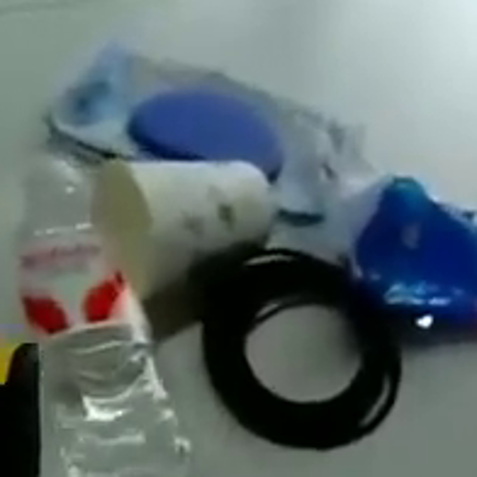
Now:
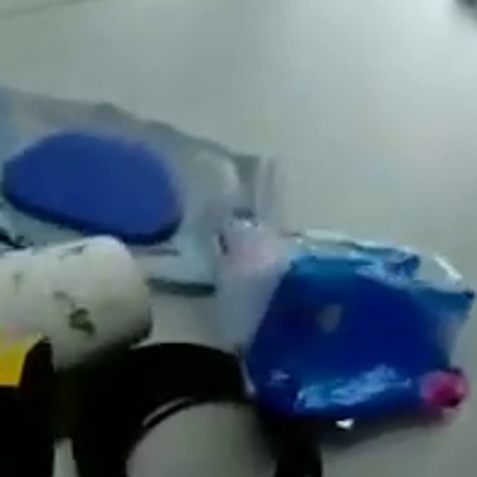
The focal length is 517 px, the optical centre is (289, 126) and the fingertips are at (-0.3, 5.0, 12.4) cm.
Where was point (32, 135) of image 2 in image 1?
[150, 89]
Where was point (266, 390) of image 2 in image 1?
[365, 283]
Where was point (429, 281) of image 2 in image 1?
out of view
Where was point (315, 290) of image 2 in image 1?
[402, 207]
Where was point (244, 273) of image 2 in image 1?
[347, 197]
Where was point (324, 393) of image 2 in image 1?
[407, 294]
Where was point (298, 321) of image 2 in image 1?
[388, 235]
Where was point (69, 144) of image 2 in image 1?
[187, 99]
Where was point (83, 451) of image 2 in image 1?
[210, 334]
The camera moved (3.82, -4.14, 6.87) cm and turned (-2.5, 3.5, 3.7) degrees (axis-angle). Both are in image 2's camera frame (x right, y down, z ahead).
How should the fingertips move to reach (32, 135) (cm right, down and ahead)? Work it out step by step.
Same point in image 1: (150, 89)
Lens distortion: too large to triangulate
Depth ≈ 30.3 cm
Right of the camera ≈ -16.5 cm
Down from the camera ≈ 0.6 cm
From the fingertips = (right, down, depth) − fingertips = (-16.5, 0.6, 30.3) − (-0.3, 5.0, 12.4) = (-16.2, -4.4, 17.9) cm
Between the fingers? no
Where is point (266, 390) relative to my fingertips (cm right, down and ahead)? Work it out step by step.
Same point in image 1: (365, 283)
Lens distortion: too large to triangulate
Depth ≈ 18.9 cm
Right of the camera ≈ -0.9 cm
Down from the camera ≈ 10.6 cm
From the fingertips = (right, down, depth) − fingertips = (-0.9, 10.6, 18.9) − (-0.3, 5.0, 12.4) = (-0.6, 5.6, 6.5) cm
Between the fingers? no
